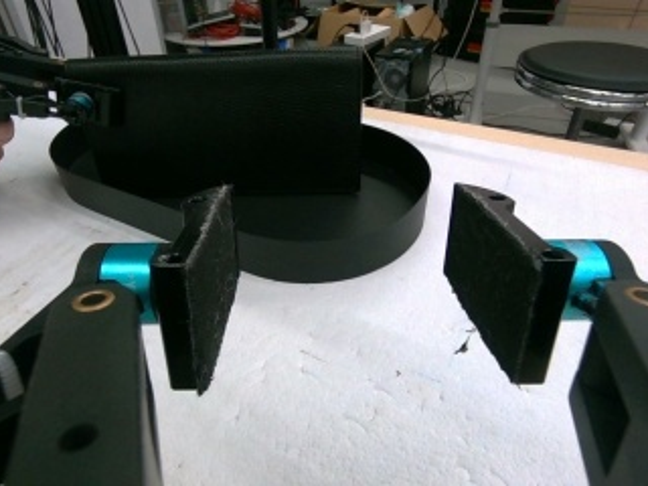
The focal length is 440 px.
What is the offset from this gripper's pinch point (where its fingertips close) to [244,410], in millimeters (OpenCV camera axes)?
(-39, 64, 73)

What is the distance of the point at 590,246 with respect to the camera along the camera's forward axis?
85mm

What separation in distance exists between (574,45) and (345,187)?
987 mm

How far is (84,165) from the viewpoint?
0.355m

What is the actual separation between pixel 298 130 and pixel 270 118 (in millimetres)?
21

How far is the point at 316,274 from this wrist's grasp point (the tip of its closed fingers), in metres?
0.130

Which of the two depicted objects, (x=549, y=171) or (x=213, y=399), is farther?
(x=549, y=171)

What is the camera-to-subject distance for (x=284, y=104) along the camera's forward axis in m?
0.294

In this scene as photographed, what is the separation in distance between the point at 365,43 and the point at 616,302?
1.791m

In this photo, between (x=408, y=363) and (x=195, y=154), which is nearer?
(x=408, y=363)

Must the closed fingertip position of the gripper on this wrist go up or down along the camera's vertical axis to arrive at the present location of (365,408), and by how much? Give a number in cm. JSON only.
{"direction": "down", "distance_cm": 6.3}

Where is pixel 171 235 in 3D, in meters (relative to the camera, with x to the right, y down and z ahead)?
(-0.095, -0.004, 0.270)

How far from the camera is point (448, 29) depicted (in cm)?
269.0

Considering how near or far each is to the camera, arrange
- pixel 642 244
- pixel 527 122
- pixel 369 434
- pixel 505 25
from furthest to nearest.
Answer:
pixel 527 122 > pixel 505 25 > pixel 642 244 > pixel 369 434

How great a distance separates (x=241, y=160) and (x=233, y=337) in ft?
0.466

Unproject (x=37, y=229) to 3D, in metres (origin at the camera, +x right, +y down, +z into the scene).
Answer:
(-0.195, -0.009, 0.290)

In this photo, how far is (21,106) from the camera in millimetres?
247

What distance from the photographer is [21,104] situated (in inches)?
9.70

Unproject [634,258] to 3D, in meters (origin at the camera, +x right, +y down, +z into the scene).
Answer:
(0.180, 0.009, 0.261)

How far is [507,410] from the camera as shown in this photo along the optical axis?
0.608 feet

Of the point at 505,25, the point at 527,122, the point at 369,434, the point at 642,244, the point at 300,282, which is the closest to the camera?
the point at 369,434

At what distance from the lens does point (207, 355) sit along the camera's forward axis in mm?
89

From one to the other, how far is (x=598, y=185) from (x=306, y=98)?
0.721 ft

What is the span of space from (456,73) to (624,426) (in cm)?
269.1

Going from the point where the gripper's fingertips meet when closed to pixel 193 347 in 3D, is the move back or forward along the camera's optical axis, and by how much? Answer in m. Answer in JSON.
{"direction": "back", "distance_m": 0.032}

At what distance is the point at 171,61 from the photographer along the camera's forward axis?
28.4 centimetres

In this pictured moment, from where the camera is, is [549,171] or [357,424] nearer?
[357,424]
